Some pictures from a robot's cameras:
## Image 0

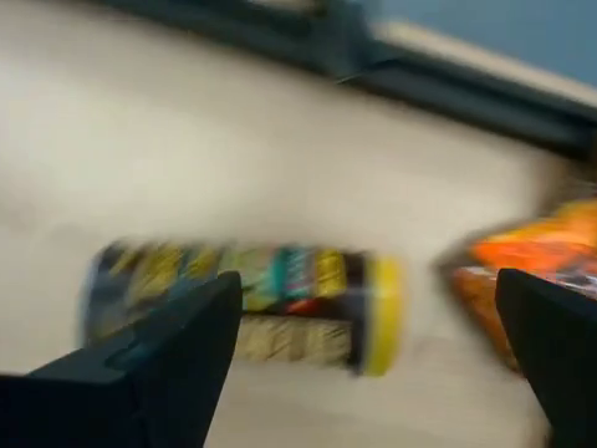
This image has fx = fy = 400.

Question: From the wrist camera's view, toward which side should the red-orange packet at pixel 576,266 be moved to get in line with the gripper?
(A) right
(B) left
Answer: B

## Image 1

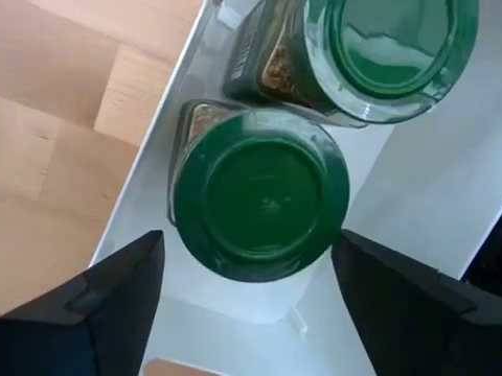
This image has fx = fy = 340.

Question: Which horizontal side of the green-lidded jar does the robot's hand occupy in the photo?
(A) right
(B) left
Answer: B

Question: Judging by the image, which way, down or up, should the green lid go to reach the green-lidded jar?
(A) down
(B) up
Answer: B

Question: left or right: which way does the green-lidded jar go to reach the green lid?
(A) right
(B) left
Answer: B

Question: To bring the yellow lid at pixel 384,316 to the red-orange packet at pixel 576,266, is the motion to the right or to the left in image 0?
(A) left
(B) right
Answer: B

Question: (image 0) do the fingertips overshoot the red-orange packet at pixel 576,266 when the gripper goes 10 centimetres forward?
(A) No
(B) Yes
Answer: B

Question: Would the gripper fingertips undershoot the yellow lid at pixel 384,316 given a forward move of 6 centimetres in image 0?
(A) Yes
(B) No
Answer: B

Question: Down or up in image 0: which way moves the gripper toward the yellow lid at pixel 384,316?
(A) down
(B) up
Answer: A

